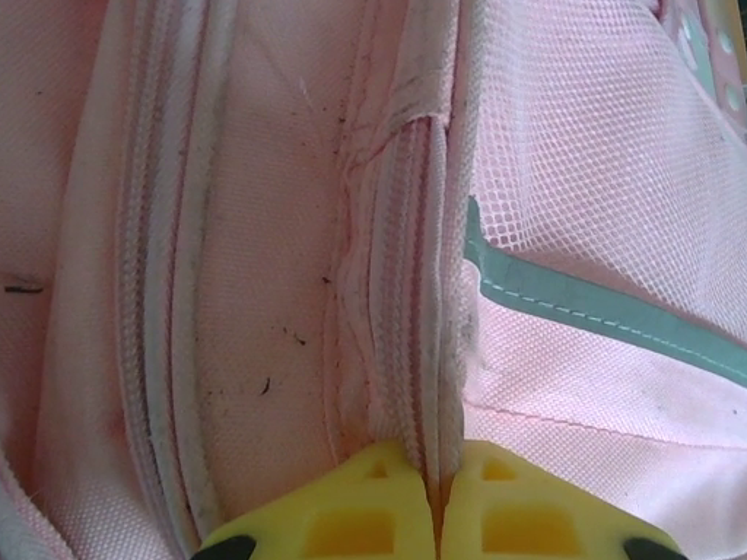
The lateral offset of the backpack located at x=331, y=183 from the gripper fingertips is 2.0 centimetres left.
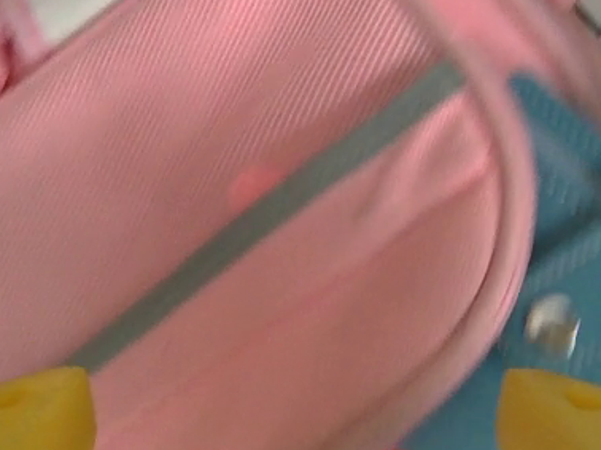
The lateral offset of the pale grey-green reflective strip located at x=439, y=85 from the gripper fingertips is 3.5 centimetres right.
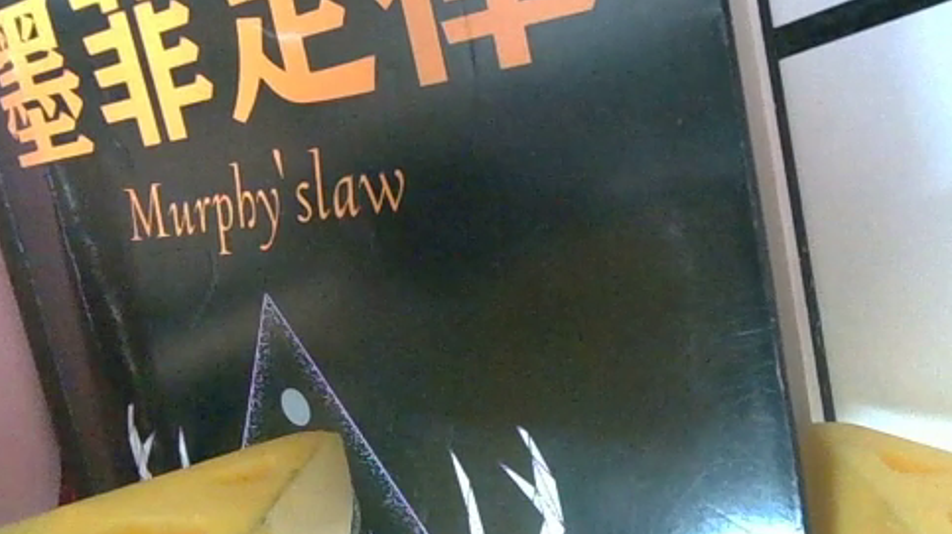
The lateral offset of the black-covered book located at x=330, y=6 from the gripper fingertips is 3.4 centimetres left.
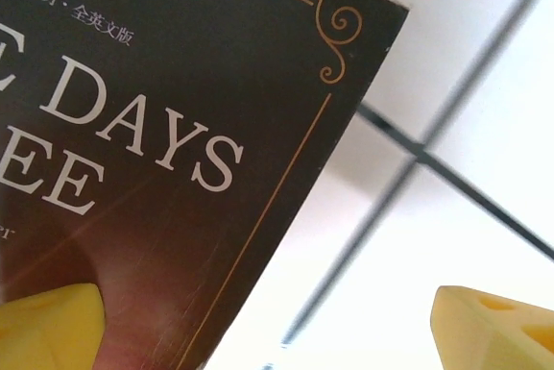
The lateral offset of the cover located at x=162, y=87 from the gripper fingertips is 2.3 centimetres left.
